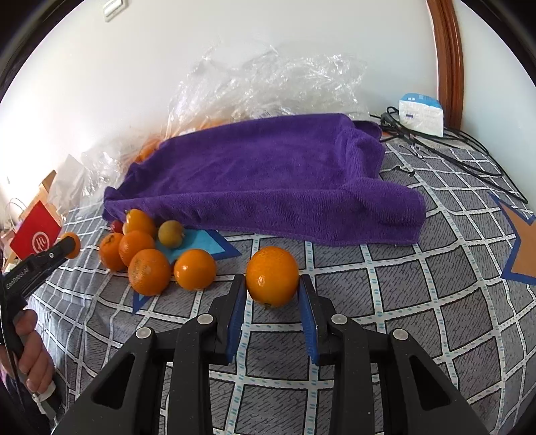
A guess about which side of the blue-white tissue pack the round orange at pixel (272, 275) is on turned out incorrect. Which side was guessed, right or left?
right
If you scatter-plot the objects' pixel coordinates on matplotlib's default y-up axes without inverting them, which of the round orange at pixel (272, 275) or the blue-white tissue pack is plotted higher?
the round orange
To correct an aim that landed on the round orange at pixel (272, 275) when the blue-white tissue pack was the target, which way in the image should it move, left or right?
right
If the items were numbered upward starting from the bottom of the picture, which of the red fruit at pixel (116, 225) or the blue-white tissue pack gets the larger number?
the blue-white tissue pack
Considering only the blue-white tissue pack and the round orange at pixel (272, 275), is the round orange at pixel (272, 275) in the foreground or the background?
the foreground
